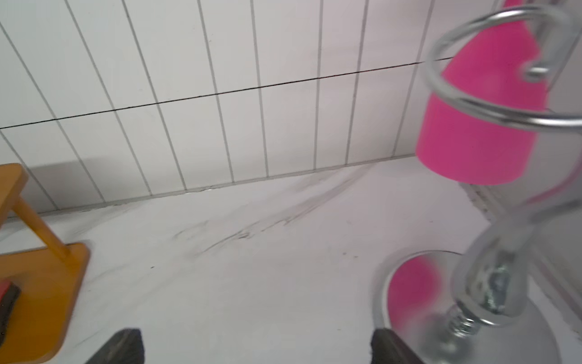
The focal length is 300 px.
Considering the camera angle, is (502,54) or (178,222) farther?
(178,222)

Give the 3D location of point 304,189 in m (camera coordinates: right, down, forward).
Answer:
(0.016, 0.010, 0.462)

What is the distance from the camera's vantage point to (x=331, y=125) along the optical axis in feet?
1.49

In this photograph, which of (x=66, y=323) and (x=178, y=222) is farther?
(x=178, y=222)

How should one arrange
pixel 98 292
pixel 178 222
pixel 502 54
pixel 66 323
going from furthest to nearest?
1. pixel 178 222
2. pixel 98 292
3. pixel 66 323
4. pixel 502 54

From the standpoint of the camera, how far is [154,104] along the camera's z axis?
15.69 inches

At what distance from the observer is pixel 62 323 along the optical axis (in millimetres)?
319

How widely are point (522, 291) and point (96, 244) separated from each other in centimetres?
47.3

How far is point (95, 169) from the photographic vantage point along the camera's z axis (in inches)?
17.07

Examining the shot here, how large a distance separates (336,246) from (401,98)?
211 mm

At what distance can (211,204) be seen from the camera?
0.45 m

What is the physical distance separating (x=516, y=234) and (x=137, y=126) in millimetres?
432

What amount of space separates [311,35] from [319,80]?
0.06 metres

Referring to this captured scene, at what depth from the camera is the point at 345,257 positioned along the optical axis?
0.38 m

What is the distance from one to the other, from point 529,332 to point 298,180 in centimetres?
29.7

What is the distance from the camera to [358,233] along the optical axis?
1.326 feet

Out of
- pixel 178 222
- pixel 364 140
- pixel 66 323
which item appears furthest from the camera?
pixel 364 140

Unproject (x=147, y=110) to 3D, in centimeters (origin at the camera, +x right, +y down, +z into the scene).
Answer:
(-20.3, -9.3, 40.2)

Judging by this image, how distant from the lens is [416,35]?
38.5 cm

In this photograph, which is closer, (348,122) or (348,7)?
(348,7)

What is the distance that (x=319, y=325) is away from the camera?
0.32 metres

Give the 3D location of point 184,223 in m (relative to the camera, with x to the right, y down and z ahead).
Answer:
(-0.157, 0.055, 0.426)

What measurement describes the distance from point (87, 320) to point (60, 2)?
0.34 m
